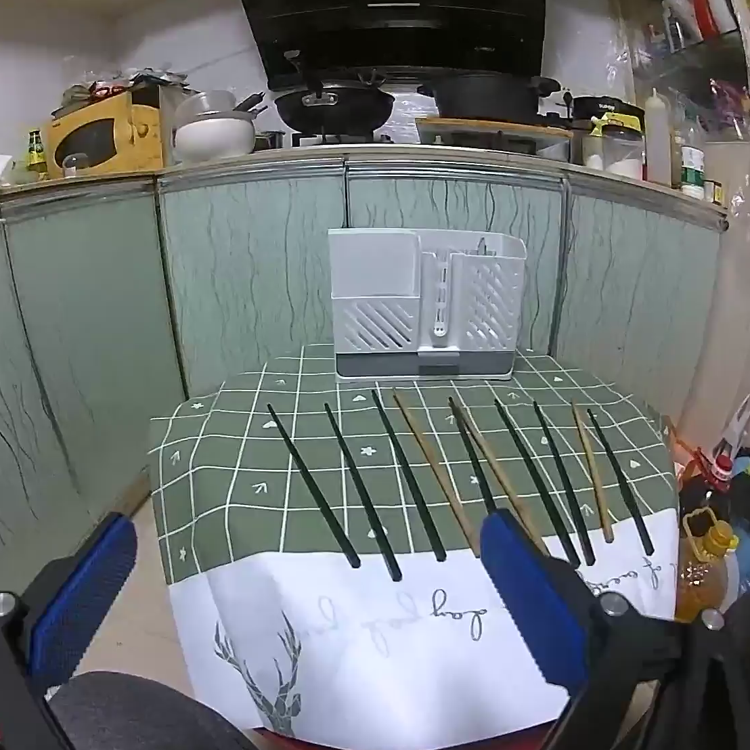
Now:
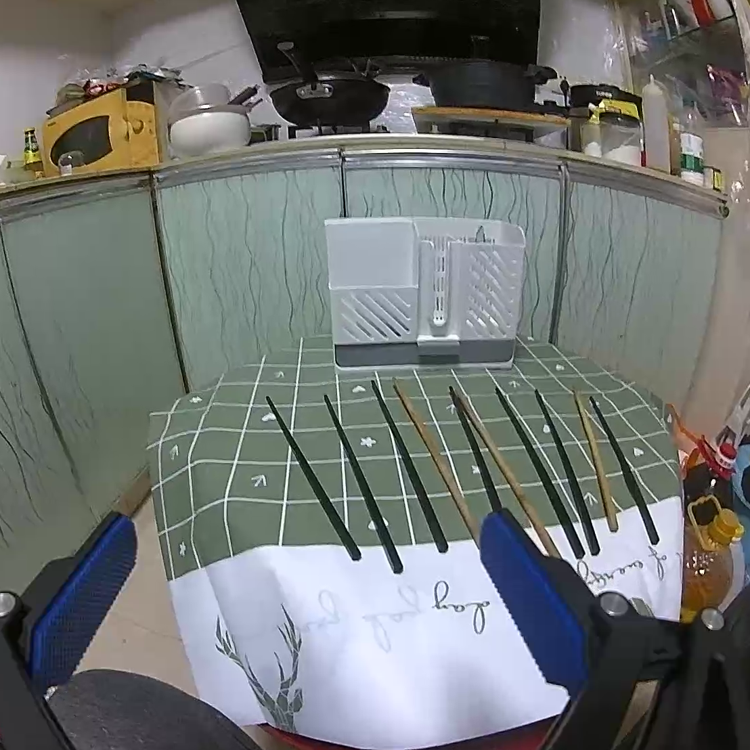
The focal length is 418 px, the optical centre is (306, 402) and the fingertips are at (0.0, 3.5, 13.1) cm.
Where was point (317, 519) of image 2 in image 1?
[317, 526]
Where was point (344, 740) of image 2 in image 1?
[341, 744]
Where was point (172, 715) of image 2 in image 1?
[170, 716]
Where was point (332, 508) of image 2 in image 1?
[332, 516]
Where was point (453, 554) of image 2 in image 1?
[451, 563]
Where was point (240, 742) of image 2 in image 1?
[239, 744]
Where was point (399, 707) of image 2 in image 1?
[396, 711]
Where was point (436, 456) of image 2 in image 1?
[435, 466]
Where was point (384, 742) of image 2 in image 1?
[380, 746]
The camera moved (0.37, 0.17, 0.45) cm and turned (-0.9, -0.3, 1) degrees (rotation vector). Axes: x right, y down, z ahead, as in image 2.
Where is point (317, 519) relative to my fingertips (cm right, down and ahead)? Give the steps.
Same point in image 1: (317, 526)
Lens distortion: small
Corrected for the turn = (317, 526) rotated by (0.9, 0.3, -1) degrees = (321, 519)
Parallax in x = 321 - 317 = 4 px, too small to triangulate
Depth ≈ 31.3 cm
Right of the camera ≈ 0.8 cm
Down from the camera ≈ 9.0 cm
From the fingertips = (right, down, depth) - fingertips = (0.8, 9.0, 31.3) - (0.0, 3.5, 13.1) = (0.8, 5.5, 18.2) cm
Is that point where the fingertips would close? no
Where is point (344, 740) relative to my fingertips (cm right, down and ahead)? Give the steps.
Same point in image 1: (341, 744)
Lens distortion: too large to triangulate
Depth ≈ 19.8 cm
Right of the camera ≈ 2.4 cm
Down from the camera ≈ 21.4 cm
From the fingertips = (right, down, depth) - fingertips = (2.4, 21.4, 19.8) - (0.0, 3.5, 13.1) = (2.4, 17.9, 6.7) cm
Is that point where the fingertips would close? no
